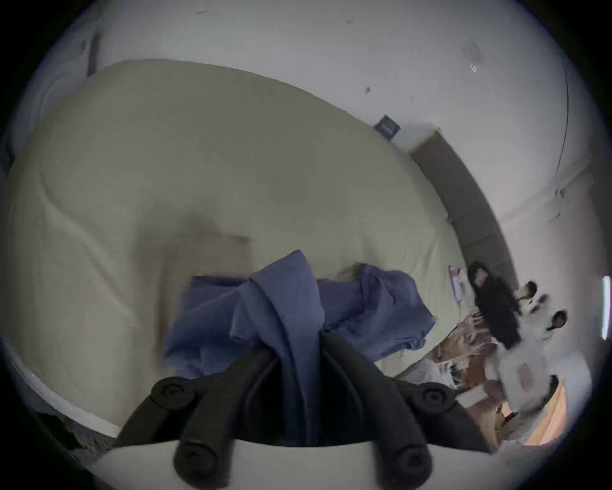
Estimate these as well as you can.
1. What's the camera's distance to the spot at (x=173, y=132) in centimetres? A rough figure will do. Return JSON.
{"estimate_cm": 24}
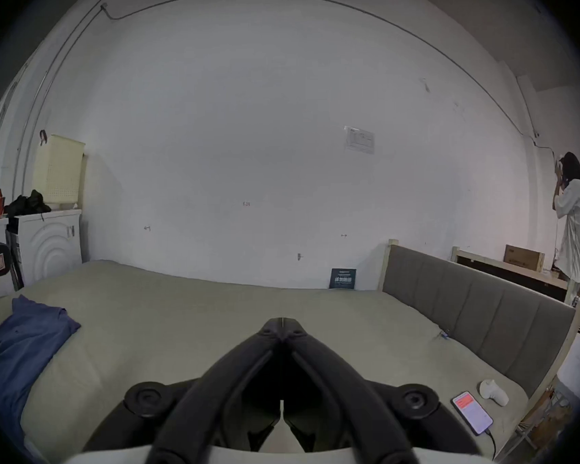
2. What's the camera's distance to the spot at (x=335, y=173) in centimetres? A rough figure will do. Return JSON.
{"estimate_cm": 113}
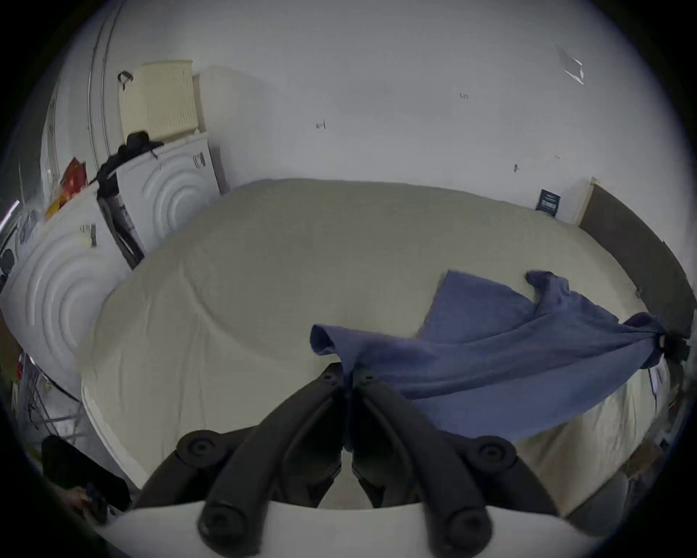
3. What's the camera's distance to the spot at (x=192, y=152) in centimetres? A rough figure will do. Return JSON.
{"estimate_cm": 67}
